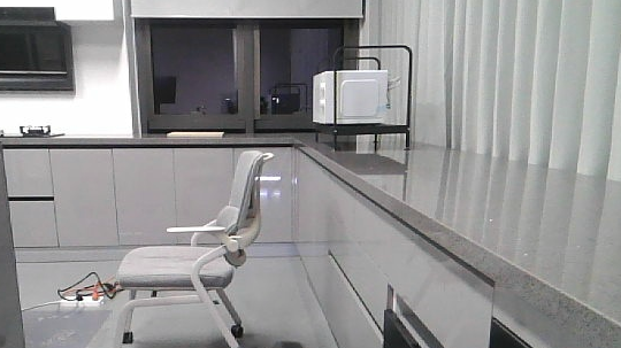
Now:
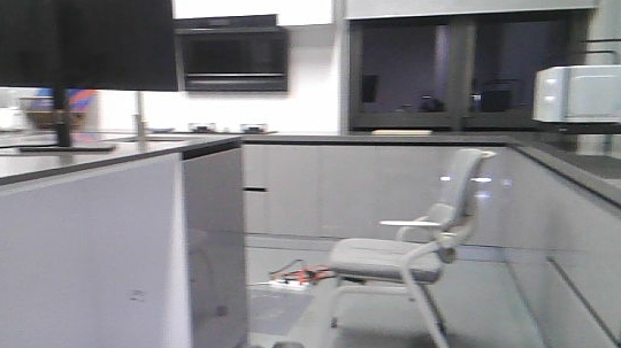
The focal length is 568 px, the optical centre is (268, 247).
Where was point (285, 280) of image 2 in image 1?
[78, 297]
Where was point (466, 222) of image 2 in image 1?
[251, 223]
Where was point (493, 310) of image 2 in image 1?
[289, 305]
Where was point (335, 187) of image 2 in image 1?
[131, 192]
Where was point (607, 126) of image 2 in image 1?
[373, 127]
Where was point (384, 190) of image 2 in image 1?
[182, 193]
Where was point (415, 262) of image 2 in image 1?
[205, 268]
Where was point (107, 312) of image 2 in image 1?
out of view
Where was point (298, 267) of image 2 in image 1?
[93, 280]
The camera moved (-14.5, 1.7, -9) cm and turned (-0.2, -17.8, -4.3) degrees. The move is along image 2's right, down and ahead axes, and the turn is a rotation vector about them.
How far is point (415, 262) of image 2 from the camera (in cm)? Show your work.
Same point in image 1: (205, 268)
Lens distortion: small
Without the rotation = (205, 268) rotated by (0.2, 17.8, 4.3) degrees = (382, 268)
Shift in x = 382 - 415 = -33 px
Pixels from centre = 382 - 268 = 114 px
Depth = (focal length * move right - pixels from centre * move ahead) / shift = (568 * (-14.5) - 114 * (-9)) / (-33) = (-8236 - (-1026)) / (-33) = -7210 / (-33) = 218.5 cm
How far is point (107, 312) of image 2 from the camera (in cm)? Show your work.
Same point in image 1: out of view, so can't triangulate
Estimated depth ≈ 183.3 cm
